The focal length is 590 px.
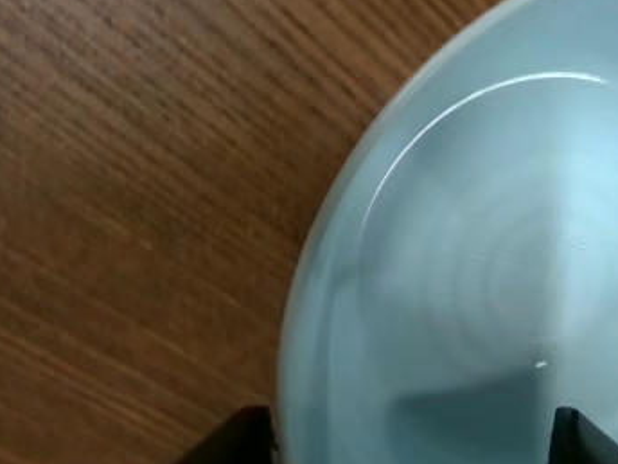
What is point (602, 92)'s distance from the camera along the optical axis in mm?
111

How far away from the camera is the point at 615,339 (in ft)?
0.423

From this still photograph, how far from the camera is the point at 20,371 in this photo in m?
0.123

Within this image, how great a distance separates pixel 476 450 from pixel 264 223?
0.072 meters

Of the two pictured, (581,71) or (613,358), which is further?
(613,358)

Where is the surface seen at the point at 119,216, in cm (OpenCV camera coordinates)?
(-3.5, -0.3, 11.7)

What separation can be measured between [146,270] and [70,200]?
0.018 meters

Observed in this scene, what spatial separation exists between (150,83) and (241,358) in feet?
0.186

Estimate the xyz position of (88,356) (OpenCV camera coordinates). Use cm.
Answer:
(-4.2, 2.4, 12.4)

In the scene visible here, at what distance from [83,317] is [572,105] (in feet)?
0.347

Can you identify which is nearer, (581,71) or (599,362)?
(581,71)

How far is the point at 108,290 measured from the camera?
0.395 ft

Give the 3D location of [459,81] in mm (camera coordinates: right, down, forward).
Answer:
(29, -29, 110)

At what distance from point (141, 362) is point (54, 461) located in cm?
2.7

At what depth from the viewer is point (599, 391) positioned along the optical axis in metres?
0.131

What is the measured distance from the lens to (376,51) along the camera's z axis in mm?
112

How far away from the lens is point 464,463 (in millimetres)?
130

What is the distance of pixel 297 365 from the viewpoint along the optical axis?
0.404 feet

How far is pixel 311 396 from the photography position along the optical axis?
0.401 ft

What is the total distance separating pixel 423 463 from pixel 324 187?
0.065 meters
